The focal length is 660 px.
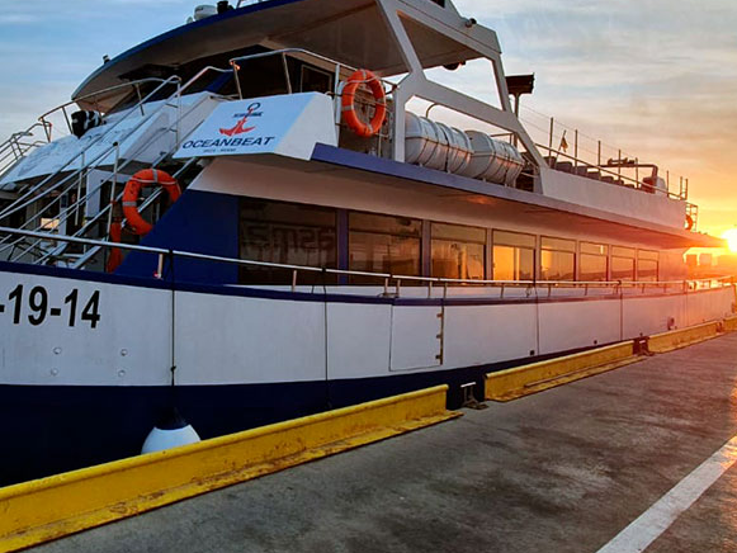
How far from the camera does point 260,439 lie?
4.99 metres

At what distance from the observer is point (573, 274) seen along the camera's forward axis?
46.6 ft

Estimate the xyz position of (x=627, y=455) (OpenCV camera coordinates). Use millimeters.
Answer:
(2221, 1599, 6361)

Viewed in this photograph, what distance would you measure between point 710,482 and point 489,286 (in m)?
5.30

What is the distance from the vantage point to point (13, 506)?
3356mm

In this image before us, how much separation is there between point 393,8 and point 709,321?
17.8 m

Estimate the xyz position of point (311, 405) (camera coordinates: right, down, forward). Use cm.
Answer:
(-62, 132, 672)

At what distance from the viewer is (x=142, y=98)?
28.5 ft

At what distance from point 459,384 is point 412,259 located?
71.4 inches

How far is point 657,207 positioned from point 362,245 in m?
10.6

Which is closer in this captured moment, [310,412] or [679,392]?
[310,412]

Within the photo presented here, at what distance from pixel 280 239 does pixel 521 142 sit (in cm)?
528

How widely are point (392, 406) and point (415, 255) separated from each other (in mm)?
3321

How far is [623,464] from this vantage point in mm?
6072

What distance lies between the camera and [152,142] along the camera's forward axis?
7101mm

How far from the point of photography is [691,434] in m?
7.46

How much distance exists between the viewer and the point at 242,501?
426 centimetres

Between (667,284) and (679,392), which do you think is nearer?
(679,392)

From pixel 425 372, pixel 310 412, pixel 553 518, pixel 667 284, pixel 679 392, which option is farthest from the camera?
pixel 667 284

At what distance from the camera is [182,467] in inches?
173

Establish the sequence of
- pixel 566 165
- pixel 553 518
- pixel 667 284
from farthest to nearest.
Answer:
pixel 667 284, pixel 566 165, pixel 553 518

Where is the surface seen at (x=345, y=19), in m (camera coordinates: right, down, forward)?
(-0.36, -3.37, 8.76)

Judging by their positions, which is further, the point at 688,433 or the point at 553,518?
the point at 688,433
